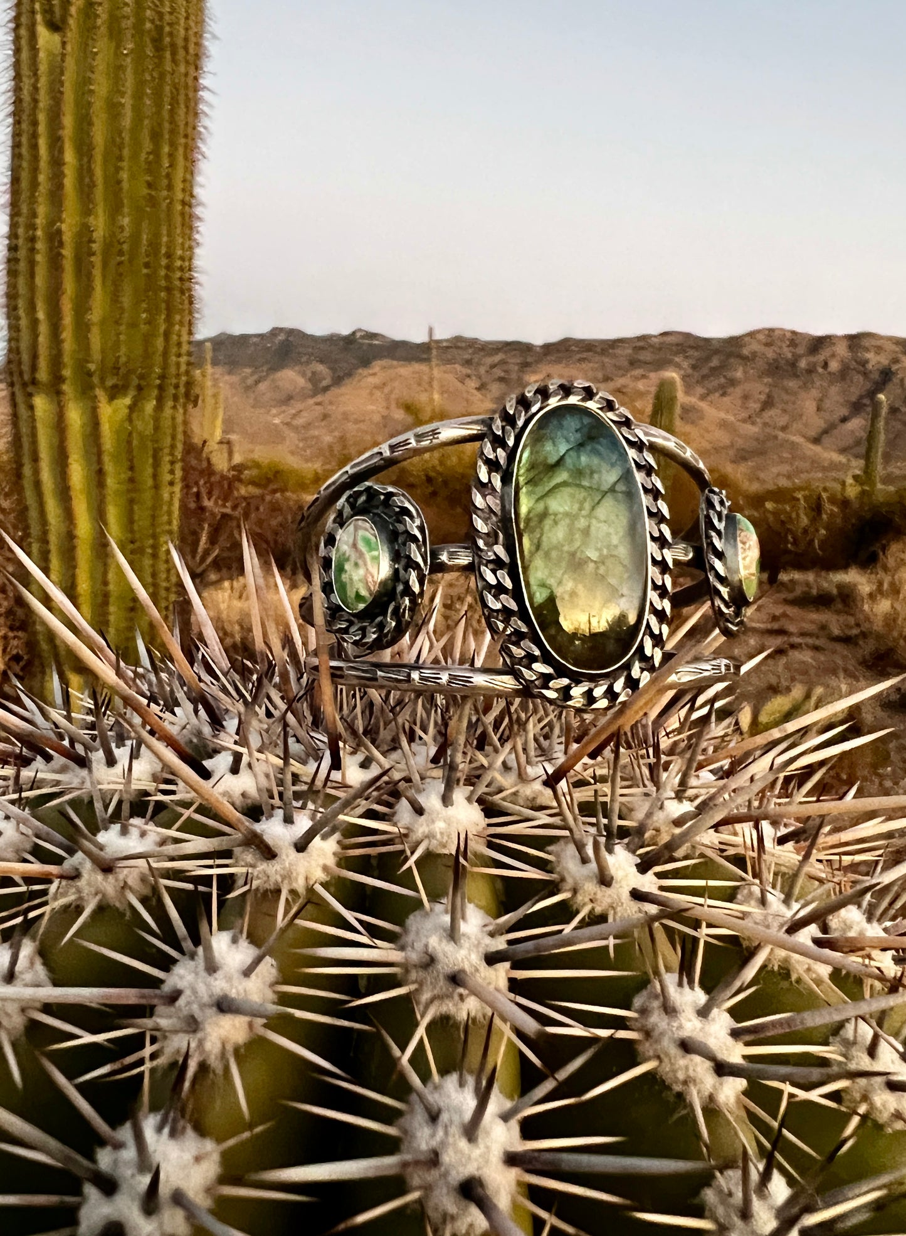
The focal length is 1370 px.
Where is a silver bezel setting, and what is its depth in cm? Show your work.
Position in the image: (506, 563)
Opposite edges: (536, 384), (585, 708)
Size in pixels = √((585 − 536)² + (708 − 384)²) = 328 px
Actual size ≈ 4.2 cm
Depth = focal length × actual size ÷ size in pixels = 1370 × 4.2 ÷ 328 = 17.5 cm
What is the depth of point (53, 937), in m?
0.151
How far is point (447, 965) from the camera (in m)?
0.146
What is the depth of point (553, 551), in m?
0.177
